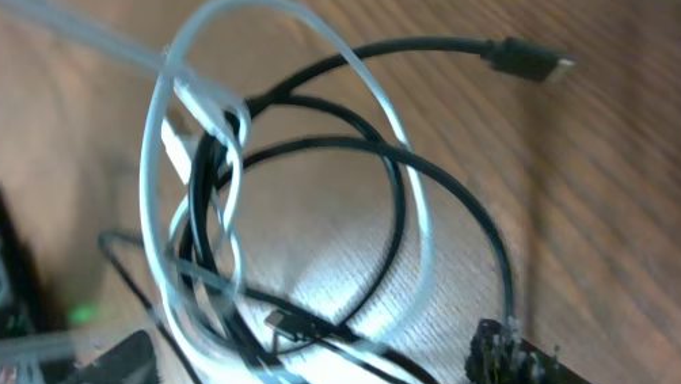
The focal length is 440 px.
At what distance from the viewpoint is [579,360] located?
23.9cm

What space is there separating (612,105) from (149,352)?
261 mm

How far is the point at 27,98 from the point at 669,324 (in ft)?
2.106

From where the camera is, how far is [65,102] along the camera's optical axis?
0.475 metres

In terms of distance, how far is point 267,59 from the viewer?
358mm

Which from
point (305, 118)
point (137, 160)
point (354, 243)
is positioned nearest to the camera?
point (354, 243)

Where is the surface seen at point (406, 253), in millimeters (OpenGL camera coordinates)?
(42, -39, -286)

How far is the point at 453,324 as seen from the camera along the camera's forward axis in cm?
26.7

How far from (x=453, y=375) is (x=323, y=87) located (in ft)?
0.703

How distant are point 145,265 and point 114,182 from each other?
96 millimetres

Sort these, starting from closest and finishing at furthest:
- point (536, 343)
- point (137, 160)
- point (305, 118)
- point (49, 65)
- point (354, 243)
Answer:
point (536, 343) → point (354, 243) → point (305, 118) → point (137, 160) → point (49, 65)

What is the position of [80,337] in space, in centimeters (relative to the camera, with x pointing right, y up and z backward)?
(-25.8, -14.4, -40.8)

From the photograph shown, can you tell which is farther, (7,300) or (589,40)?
(7,300)

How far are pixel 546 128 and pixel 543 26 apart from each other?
0.204 ft

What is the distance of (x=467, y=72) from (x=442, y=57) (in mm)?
20

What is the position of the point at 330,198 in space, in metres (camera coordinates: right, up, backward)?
(-0.008, -0.005, -0.315)

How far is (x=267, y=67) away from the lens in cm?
35.7

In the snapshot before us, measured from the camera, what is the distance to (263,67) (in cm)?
35.9

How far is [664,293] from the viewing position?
229 mm

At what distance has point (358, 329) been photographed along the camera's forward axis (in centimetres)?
29.2

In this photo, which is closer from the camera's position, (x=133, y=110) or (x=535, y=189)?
(x=535, y=189)

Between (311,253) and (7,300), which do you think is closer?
(311,253)

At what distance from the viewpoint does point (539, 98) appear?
0.268 m
